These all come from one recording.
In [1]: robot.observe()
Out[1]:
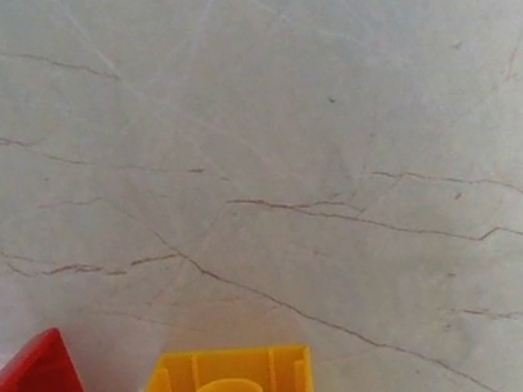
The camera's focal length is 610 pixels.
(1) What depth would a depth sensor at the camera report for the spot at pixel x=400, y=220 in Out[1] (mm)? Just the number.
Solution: 120
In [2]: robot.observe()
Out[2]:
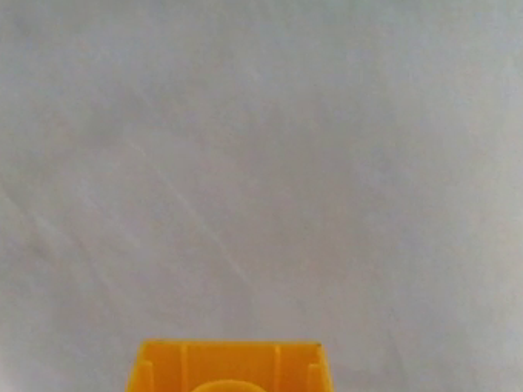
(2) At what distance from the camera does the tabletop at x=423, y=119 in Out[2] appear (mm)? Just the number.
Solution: 164
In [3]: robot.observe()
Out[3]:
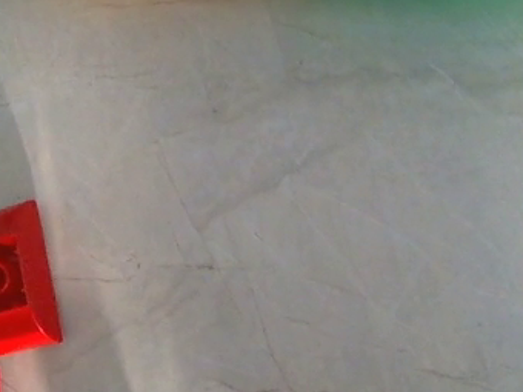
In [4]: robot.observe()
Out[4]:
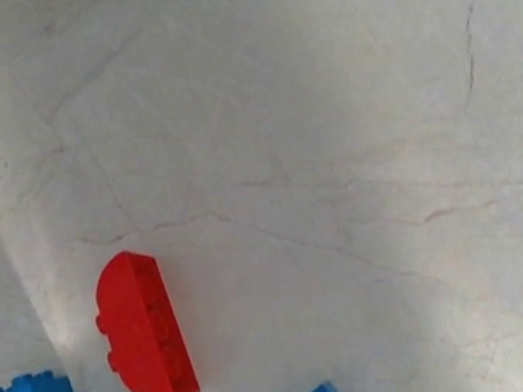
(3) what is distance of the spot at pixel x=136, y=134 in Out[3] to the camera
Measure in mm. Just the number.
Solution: 259
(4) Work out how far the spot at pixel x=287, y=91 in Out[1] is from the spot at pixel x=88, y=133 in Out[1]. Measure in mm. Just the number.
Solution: 39
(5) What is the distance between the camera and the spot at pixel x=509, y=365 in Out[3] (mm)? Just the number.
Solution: 214
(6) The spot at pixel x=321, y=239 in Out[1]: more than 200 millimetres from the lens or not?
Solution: No.
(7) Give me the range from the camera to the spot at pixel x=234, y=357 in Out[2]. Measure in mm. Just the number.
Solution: 99
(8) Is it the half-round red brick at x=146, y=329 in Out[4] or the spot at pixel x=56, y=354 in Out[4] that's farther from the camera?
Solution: spot at pixel x=56, y=354 in Out[4]
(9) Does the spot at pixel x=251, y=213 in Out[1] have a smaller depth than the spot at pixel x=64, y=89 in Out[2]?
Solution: Yes.
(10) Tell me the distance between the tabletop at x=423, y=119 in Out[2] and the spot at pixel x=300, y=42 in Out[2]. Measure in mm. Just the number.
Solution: 38
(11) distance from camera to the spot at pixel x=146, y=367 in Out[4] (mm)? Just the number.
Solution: 229
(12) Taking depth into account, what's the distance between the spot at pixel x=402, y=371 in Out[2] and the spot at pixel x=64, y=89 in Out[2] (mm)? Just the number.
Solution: 123
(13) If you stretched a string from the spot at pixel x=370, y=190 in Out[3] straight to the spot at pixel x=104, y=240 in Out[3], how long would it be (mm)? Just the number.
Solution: 113
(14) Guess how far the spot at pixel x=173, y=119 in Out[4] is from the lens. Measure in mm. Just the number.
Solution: 280
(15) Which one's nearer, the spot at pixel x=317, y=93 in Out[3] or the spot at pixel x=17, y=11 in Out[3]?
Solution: spot at pixel x=317, y=93 in Out[3]
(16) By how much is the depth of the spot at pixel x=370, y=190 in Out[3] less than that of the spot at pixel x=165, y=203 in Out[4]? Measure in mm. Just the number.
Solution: 39
